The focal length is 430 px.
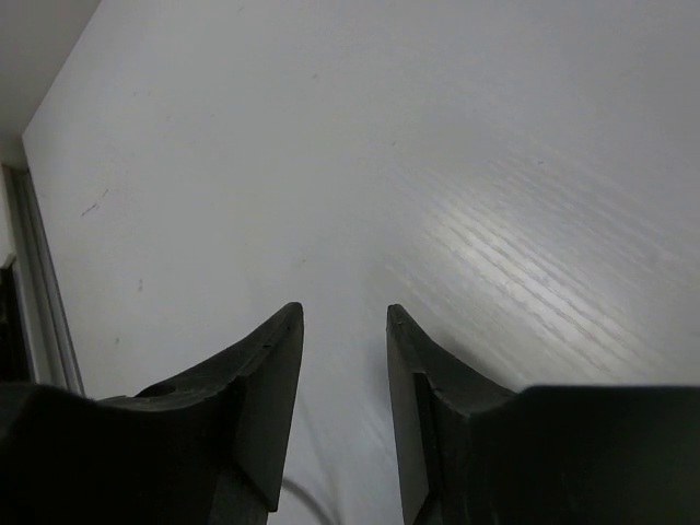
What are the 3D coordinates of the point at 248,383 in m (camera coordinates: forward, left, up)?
(0.081, 0.021, -0.024)

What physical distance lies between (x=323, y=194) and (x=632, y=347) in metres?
0.148

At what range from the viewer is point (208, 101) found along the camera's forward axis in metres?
0.306

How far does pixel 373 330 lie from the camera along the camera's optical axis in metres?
0.182

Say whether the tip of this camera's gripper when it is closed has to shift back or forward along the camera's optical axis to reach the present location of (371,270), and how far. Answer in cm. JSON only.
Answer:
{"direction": "forward", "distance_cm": 4.1}

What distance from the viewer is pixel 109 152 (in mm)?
376

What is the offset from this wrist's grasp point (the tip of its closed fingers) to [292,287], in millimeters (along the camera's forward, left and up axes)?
(64, 27, 5)

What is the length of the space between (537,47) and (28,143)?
1.894ft

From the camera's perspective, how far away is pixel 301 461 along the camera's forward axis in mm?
184

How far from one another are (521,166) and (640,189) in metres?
0.041

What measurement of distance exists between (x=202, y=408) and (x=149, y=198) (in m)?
0.294

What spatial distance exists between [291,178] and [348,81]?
0.061m

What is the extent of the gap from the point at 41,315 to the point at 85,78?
26.1cm

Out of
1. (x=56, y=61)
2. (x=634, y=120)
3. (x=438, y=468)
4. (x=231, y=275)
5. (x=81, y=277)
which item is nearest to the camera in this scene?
(x=438, y=468)

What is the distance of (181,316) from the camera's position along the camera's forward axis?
0.257 m

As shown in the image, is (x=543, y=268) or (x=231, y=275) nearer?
(x=543, y=268)

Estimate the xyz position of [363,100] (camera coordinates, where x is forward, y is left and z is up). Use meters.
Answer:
(0.221, -0.002, 0.082)

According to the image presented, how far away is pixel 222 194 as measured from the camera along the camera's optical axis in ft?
0.873

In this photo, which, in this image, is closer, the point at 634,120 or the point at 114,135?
the point at 634,120

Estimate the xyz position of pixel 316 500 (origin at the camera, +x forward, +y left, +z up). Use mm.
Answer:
(174, 18, -99)

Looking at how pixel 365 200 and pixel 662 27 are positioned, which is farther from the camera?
pixel 365 200

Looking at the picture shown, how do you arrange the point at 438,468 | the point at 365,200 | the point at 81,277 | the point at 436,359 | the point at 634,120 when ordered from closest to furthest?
the point at 438,468, the point at 436,359, the point at 634,120, the point at 365,200, the point at 81,277

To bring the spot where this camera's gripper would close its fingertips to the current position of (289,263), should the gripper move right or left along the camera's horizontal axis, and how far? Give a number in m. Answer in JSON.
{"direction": "left", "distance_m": 0.030}

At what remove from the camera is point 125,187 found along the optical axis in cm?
34.0

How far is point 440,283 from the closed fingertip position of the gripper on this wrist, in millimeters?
45

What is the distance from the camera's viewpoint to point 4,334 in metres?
0.373

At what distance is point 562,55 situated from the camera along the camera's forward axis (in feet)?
0.550
